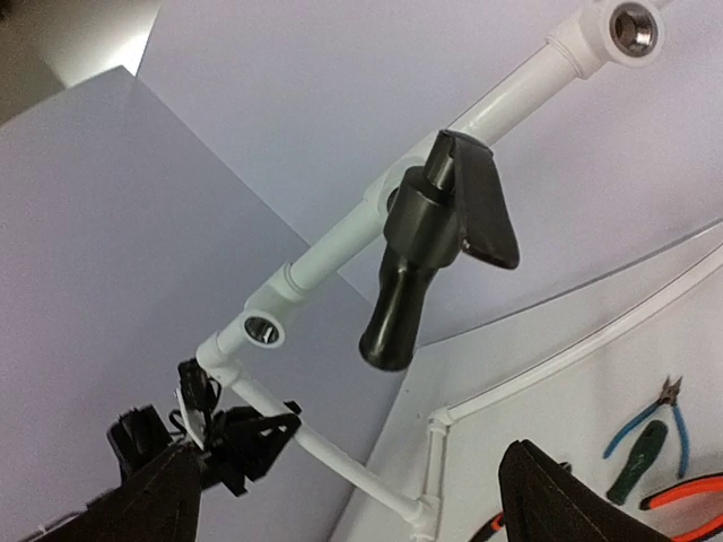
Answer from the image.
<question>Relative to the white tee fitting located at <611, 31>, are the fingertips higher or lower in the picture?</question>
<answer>Lower</answer>
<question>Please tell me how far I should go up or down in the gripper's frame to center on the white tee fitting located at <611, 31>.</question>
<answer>13.3 cm up</answer>
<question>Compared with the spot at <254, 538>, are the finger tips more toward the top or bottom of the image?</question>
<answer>Top</answer>
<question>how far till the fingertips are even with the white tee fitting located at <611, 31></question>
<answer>Around 10.8 cm</answer>
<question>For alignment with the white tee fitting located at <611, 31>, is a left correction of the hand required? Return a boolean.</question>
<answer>False</answer>
